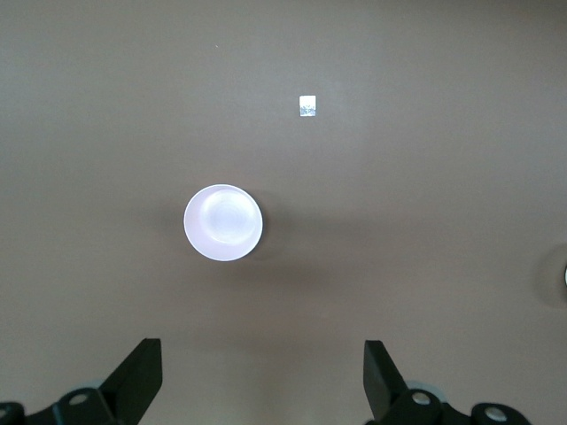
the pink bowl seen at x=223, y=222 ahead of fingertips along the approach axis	41.0 centimetres
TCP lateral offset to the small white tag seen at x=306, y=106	right 4.2 centimetres
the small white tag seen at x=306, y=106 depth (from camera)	53.3 centimetres
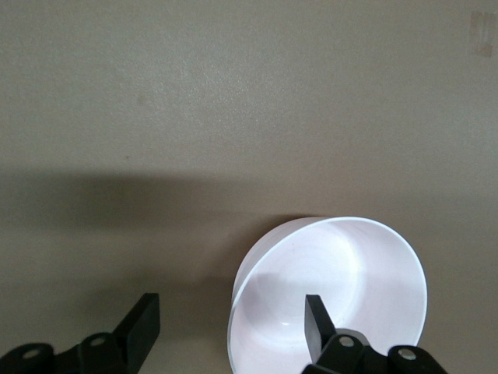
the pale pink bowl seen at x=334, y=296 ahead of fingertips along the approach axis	4.7 centimetres
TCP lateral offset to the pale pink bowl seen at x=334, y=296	right 6.9 centimetres
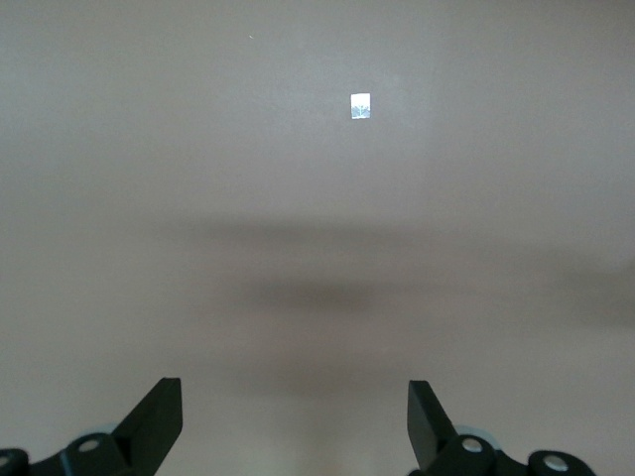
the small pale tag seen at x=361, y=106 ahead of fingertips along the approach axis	35.5 centimetres
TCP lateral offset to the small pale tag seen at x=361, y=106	right 6.3 centimetres
